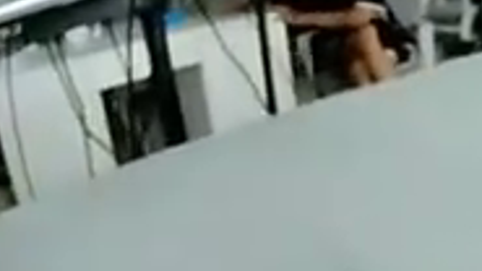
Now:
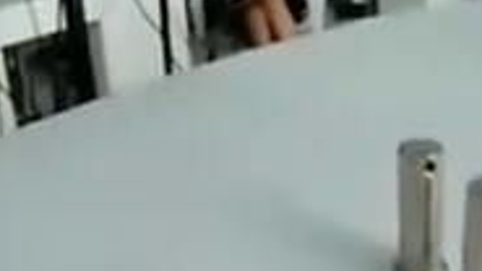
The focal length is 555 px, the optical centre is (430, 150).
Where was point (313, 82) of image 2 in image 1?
[411, 125]
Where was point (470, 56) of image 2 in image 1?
out of view
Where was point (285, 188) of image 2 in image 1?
[368, 256]
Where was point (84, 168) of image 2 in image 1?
[143, 226]
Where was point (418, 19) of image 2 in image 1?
out of view
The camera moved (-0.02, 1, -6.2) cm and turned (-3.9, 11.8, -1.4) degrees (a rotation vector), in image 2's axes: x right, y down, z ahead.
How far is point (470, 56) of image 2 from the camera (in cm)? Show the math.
In image 1: out of view, so can't triangulate
Depth by eye ≈ 63.6 cm
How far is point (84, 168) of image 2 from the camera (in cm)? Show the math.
In image 1: (143, 226)
Lens distortion: too large to triangulate
Depth by eye ≈ 33.6 cm
